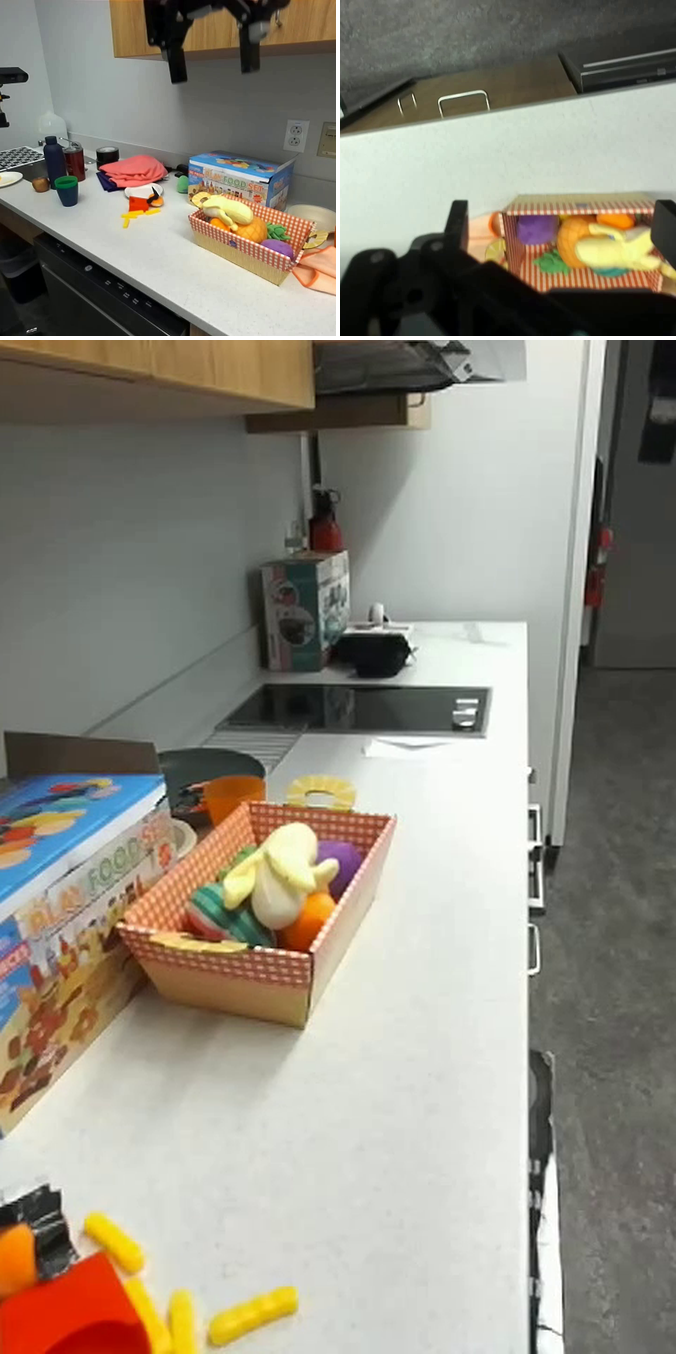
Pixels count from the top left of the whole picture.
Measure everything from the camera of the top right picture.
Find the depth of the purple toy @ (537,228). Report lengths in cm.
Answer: 60.6
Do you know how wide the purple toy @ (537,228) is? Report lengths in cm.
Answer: 7.3
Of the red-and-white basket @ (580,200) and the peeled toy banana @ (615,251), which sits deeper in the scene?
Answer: red-and-white basket
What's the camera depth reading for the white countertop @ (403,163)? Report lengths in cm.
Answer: 68.0
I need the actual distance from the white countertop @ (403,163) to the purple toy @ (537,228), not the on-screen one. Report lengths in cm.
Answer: 29.1
